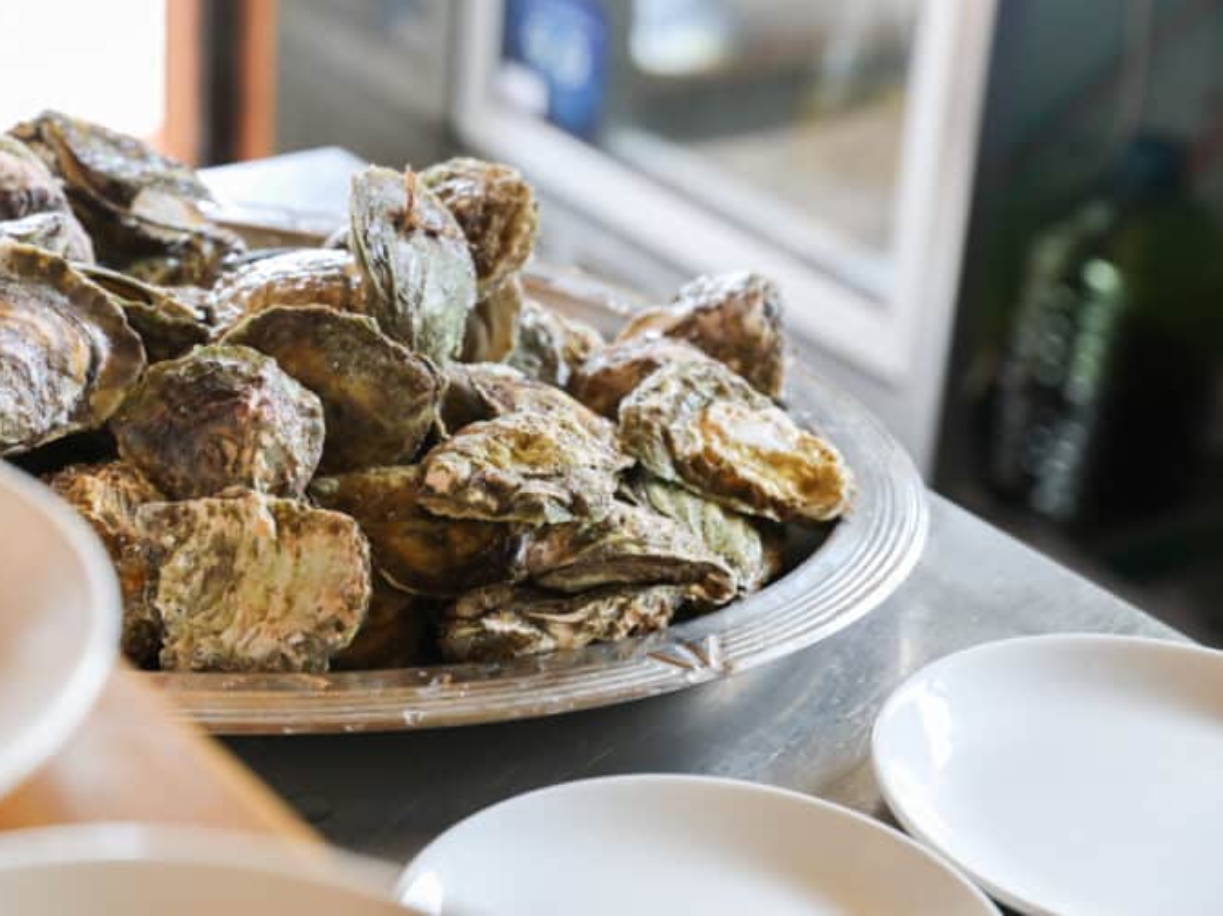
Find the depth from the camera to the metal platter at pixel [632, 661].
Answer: around 1127 mm
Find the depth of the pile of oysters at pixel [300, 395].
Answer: around 1163 mm
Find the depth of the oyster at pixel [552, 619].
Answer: around 1138 mm
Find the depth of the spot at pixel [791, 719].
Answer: around 1167 mm
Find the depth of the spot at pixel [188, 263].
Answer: around 1344 mm
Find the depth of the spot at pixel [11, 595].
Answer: around 751 mm
